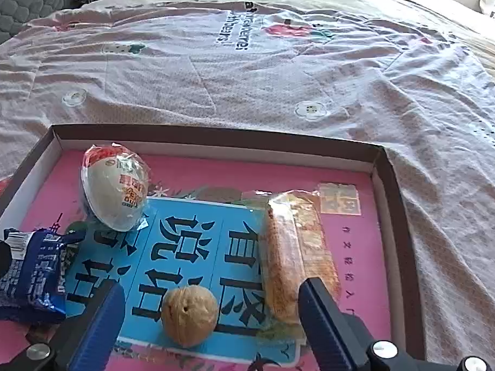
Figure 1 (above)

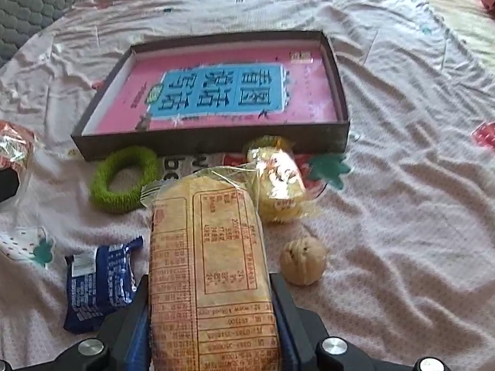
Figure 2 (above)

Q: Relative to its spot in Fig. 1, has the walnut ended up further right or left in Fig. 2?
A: right
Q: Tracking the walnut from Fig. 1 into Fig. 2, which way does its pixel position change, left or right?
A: right
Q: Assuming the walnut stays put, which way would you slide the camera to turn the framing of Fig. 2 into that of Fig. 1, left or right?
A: right
